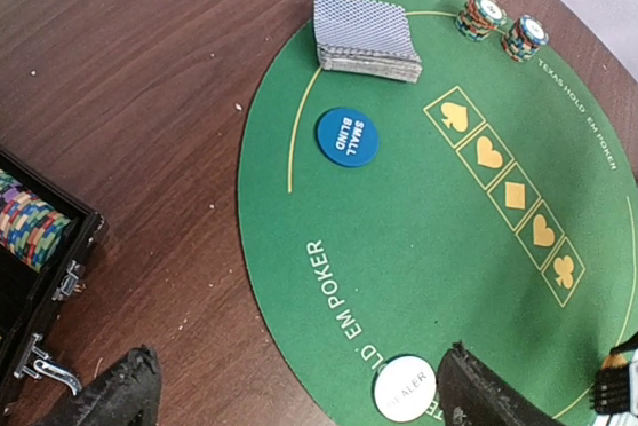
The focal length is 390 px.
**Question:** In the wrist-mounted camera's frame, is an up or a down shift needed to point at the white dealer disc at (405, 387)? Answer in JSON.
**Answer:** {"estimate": "down"}

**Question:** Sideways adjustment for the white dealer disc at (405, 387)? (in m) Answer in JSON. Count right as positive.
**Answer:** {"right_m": 0.073}

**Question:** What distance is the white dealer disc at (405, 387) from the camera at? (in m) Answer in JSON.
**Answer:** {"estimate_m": 0.231}

